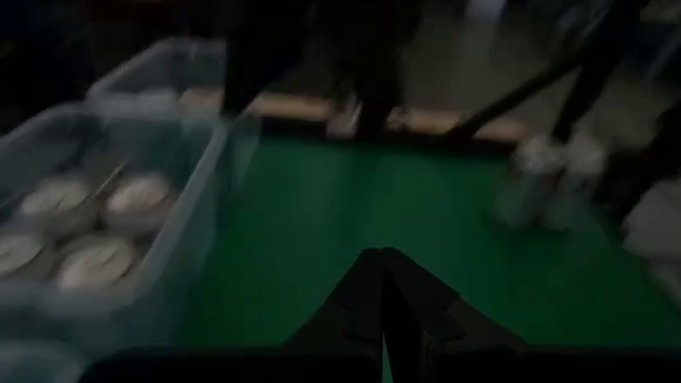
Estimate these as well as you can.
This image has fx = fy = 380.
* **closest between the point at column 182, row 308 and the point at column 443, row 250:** The point at column 182, row 308
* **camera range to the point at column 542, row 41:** 191.5 inches
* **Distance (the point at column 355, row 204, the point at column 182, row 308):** 11.2 inches
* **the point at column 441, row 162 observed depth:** 28.1 inches
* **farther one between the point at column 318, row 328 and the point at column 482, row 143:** The point at column 482, row 143
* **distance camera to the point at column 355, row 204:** 22.6 inches
